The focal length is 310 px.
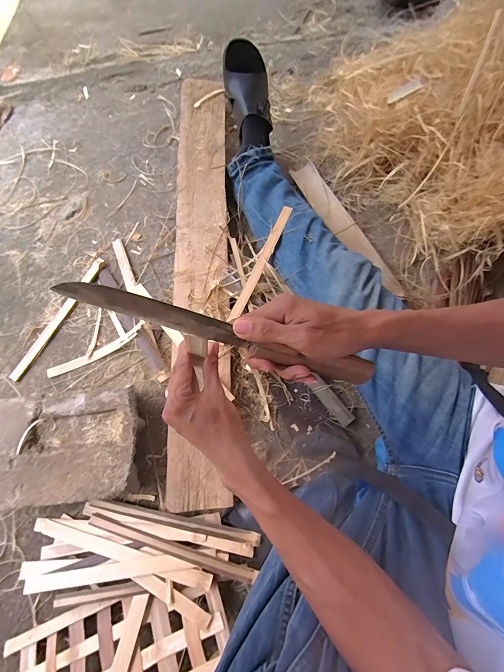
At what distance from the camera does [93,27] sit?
1102mm

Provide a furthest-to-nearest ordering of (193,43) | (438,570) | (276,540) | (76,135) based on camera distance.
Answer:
(193,43) → (76,135) → (438,570) → (276,540)

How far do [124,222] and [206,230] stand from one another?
24.6 cm

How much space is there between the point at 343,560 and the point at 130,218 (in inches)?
33.66

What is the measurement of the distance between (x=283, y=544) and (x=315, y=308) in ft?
0.739

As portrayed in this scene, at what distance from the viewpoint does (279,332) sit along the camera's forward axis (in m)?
0.281

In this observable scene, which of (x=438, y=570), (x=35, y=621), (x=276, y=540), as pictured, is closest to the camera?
(x=276, y=540)

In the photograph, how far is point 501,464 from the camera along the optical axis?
285mm

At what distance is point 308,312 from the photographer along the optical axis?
281mm

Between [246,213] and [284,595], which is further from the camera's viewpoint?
[246,213]

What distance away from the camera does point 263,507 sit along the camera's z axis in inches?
12.08

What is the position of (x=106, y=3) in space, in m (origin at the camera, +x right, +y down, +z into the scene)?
(-0.549, -1.259, 1.177)

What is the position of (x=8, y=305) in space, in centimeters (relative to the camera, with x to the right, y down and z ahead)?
(-59.5, -7.3, 76.1)

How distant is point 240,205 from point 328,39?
2.365 feet

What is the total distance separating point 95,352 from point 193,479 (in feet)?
1.212

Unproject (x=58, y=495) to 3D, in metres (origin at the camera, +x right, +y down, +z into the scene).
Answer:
(-0.337, 0.279, 0.543)

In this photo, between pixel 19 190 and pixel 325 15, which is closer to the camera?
pixel 19 190

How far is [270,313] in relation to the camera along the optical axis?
0.291m

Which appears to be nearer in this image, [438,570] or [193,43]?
[438,570]

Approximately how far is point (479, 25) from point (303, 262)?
2.367ft

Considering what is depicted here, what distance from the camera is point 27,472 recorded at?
55.8cm

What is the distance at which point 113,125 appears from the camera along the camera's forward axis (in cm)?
91.8

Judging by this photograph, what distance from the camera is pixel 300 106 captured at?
91.4cm
